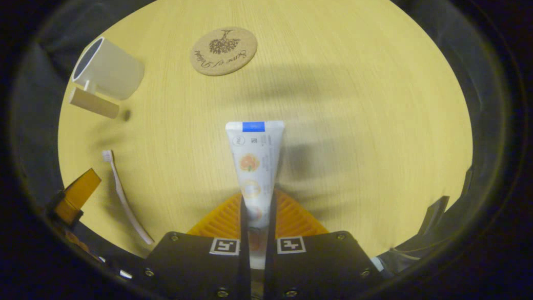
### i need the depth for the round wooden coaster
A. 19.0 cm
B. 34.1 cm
A

